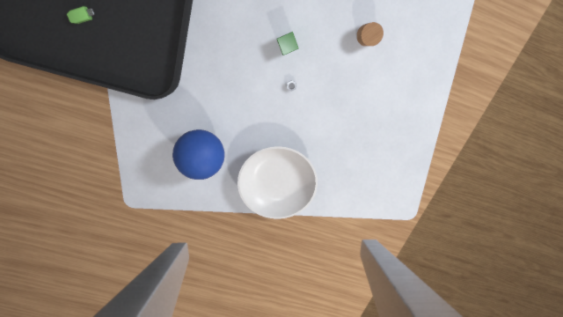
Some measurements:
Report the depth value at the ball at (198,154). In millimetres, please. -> It's about 368 millimetres away.
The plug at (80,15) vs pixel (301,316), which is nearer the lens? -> That's the plug at (80,15).
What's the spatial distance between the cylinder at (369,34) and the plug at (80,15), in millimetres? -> Looks like 359 millimetres.
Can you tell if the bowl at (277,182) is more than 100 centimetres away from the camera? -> no
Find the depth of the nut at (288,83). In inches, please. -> The nut at (288,83) sits about 15.7 inches away.
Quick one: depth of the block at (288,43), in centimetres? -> Close to 36.6 centimetres.
